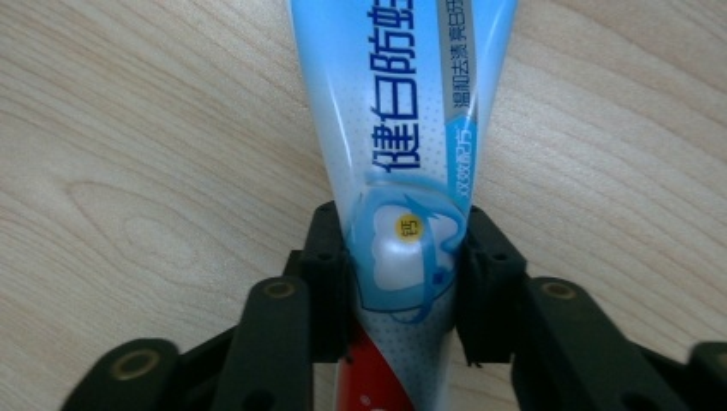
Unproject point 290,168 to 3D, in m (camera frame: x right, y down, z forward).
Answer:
(-0.021, -0.011, 0.107)

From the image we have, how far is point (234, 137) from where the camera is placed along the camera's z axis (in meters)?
0.106

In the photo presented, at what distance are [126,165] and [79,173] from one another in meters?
0.014

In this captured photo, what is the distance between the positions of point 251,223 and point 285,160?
21 millimetres

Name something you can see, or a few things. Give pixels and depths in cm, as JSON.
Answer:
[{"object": "blue-and-white toothpaste tube", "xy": [402, 129], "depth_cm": 7.4}]

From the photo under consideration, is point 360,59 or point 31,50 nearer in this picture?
point 360,59

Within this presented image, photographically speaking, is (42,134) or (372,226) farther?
(42,134)

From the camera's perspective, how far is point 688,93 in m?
0.103

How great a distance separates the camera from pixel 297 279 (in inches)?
2.80

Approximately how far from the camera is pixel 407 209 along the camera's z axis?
0.074m

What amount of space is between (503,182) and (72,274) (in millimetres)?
133

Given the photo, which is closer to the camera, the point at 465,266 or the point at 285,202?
the point at 465,266

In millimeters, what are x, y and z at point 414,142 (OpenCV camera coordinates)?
(10, -12, 74)

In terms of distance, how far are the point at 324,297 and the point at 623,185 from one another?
9.3 cm

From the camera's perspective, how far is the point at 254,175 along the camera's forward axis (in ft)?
0.353

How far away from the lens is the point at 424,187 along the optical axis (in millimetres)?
75

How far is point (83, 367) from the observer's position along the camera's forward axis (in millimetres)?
118

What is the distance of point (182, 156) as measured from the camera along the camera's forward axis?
107mm
